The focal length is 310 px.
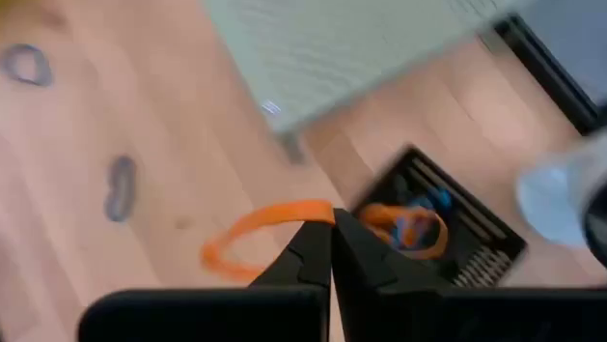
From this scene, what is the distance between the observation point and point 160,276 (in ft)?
1.186

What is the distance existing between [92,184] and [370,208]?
13.27 inches

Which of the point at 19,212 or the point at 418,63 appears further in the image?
the point at 19,212

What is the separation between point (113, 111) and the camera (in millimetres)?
400

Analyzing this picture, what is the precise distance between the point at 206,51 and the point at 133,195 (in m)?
0.205

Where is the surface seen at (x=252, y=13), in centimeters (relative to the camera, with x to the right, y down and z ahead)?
(-4.4, -13.5, 26.6)

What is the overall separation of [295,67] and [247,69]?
40mm

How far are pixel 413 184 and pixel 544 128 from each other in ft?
0.601

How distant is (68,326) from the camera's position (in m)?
0.355

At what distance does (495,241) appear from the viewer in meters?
0.327

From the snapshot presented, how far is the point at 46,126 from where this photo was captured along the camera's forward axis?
1.311ft

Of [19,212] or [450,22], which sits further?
[19,212]

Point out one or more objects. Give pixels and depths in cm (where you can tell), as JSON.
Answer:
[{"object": "orange band", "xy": [254, 227]}, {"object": "black tray", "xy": [461, 235], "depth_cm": 33.7}]

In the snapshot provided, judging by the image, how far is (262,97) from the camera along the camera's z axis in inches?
9.87

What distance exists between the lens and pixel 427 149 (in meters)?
0.379

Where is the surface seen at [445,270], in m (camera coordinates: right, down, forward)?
(0.152, 0.106, 0.334)

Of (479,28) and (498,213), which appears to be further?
(498,213)

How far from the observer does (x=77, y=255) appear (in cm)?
36.9
